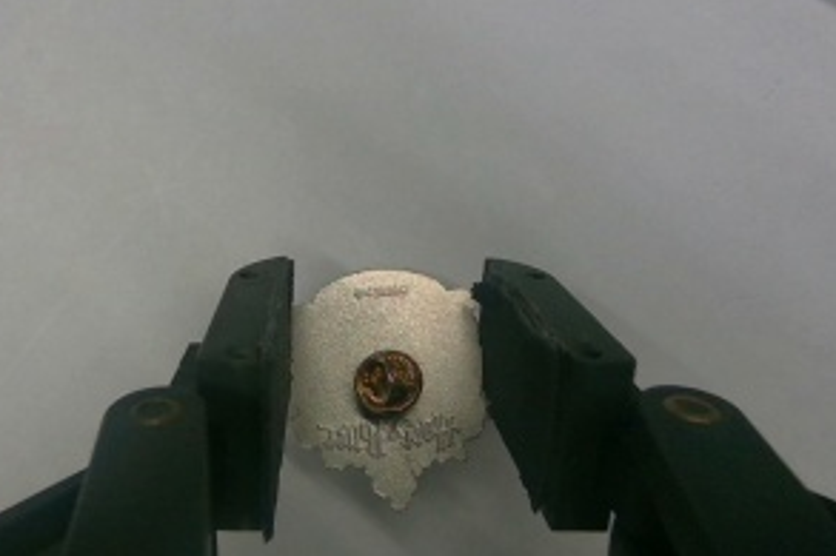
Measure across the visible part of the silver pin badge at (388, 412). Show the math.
Real span ≈ 3.5 cm
Edges: (388, 272), (388, 497)
Apparent span = 497 - 272 = 225 px
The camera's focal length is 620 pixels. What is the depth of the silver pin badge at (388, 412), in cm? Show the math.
Distance = focal length * real span / apparent span = 620 * 3.5 / 225 = 9.6 cm
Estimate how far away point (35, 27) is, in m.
0.148
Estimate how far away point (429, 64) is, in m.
0.143
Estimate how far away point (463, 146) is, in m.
0.140
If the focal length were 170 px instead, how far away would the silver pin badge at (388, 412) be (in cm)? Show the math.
Distance = focal length * real span / apparent span = 170 * 3.5 / 225 = 2.6 cm
